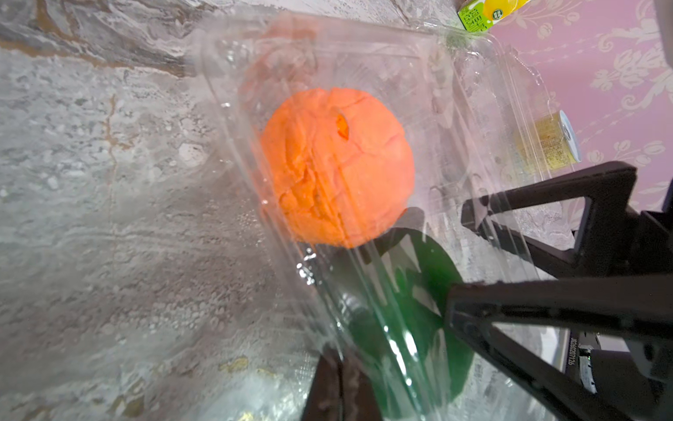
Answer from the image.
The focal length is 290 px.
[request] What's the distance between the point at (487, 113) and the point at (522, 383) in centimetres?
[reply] 37
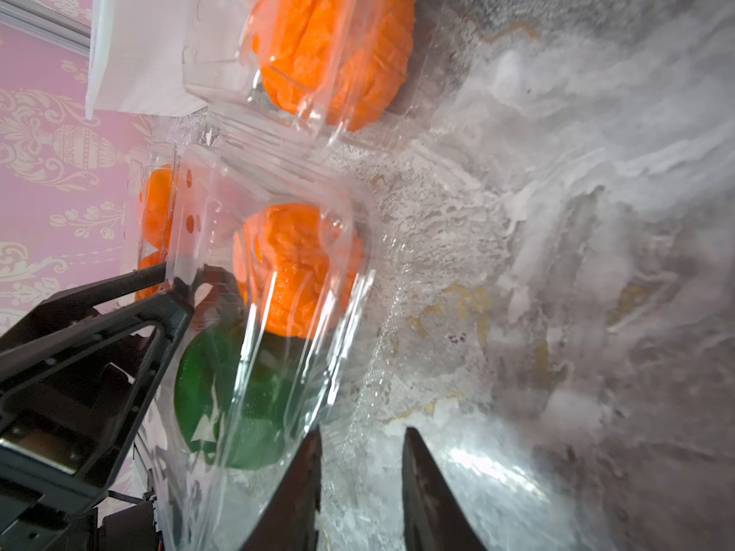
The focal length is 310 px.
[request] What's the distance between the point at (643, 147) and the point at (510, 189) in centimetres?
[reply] 3
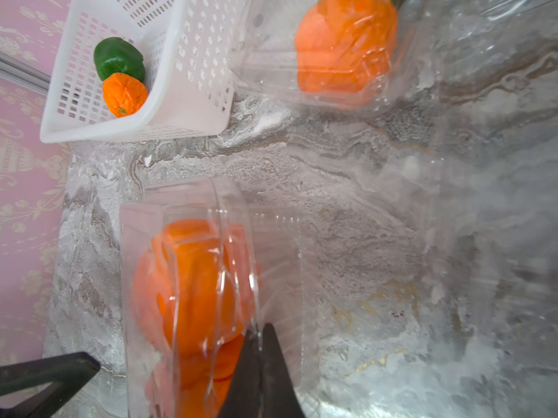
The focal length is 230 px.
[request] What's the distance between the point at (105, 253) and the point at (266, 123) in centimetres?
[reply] 35
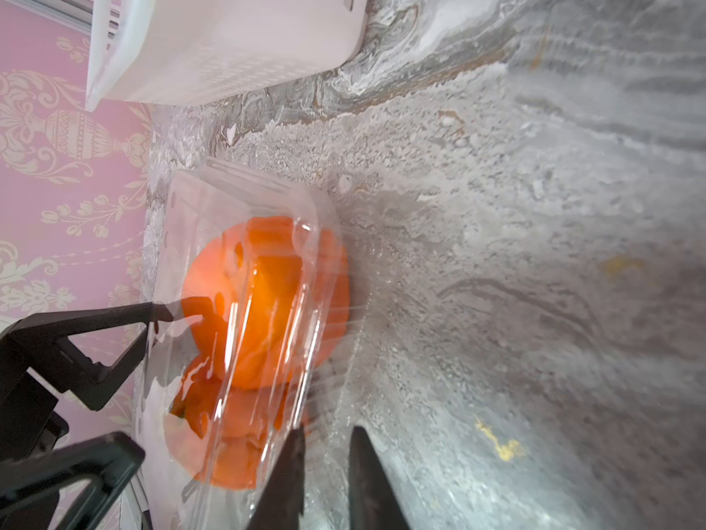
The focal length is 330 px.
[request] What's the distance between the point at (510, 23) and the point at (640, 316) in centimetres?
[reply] 10
